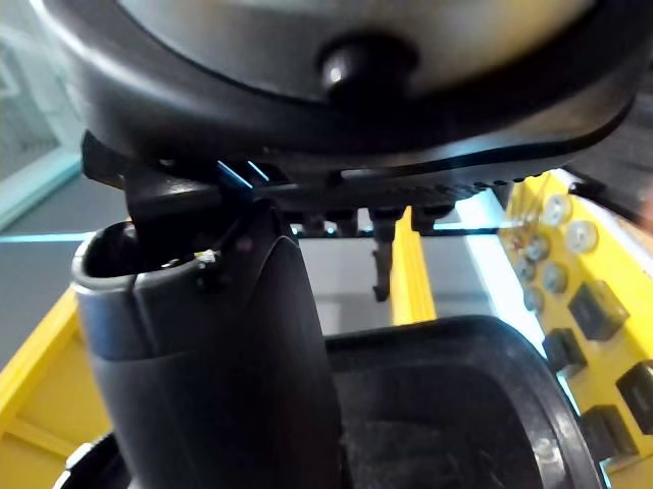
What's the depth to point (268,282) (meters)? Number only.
0.068
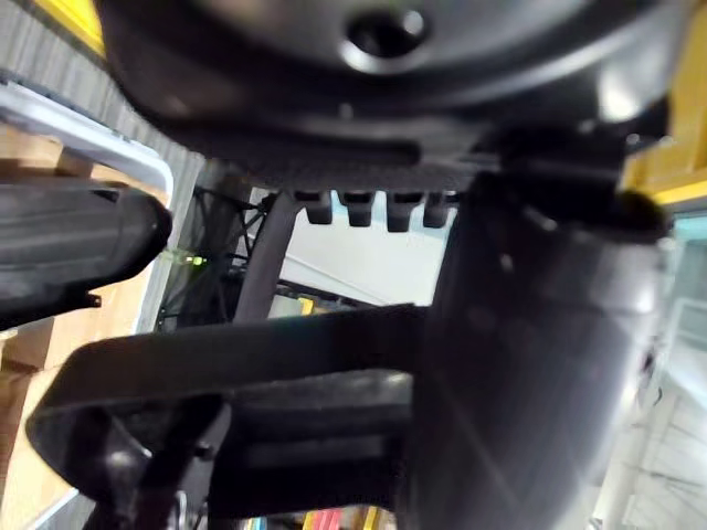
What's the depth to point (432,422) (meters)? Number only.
0.065
